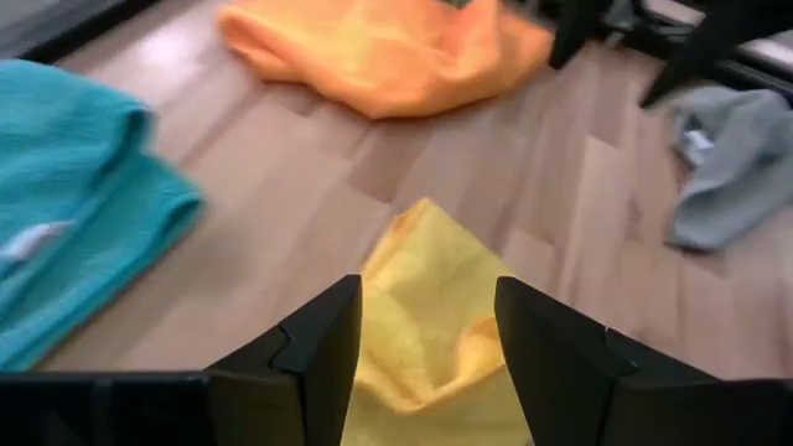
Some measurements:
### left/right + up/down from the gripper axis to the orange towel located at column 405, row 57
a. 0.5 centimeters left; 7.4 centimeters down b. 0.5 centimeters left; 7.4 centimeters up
b. 0.5 centimeters left; 7.4 centimeters up

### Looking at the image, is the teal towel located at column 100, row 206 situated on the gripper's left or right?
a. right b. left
b. left

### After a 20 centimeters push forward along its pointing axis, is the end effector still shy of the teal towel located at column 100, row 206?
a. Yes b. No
b. No

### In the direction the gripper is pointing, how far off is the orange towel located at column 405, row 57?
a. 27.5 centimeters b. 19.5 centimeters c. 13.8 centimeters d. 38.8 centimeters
a. 27.5 centimeters

